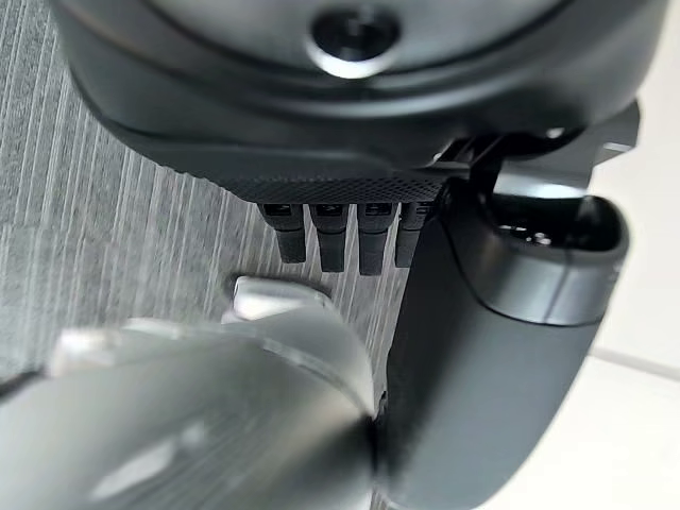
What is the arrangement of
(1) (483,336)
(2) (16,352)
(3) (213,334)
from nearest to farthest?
(1) (483,336) → (3) (213,334) → (2) (16,352)

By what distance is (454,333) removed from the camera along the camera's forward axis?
6.4cm

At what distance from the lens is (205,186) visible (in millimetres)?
535

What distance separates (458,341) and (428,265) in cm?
1.7

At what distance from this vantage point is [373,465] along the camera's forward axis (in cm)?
10.0

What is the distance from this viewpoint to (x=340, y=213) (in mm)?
130

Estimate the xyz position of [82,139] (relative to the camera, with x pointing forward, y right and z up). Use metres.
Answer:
(0.499, -0.424, 0.200)

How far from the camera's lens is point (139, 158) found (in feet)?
1.693

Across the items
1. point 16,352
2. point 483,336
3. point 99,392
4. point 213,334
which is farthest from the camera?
point 16,352

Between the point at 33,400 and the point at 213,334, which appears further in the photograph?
the point at 213,334

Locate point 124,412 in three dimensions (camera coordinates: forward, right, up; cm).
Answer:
(7.9, -5.6, -3.5)

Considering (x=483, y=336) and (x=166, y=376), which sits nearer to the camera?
(x=483, y=336)

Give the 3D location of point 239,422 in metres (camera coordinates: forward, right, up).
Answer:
(0.083, -0.030, -0.040)

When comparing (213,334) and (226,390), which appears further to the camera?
(213,334)

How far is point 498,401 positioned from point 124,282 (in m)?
0.616

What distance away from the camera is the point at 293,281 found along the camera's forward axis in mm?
580

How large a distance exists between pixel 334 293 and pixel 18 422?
0.526 meters

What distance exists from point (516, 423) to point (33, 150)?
70.8 cm

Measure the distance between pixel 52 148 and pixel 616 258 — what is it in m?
0.698

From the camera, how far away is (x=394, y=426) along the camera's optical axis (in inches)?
3.48

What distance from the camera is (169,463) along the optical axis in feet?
0.236

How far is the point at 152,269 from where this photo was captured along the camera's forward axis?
536 millimetres

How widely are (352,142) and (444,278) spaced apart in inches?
1.23
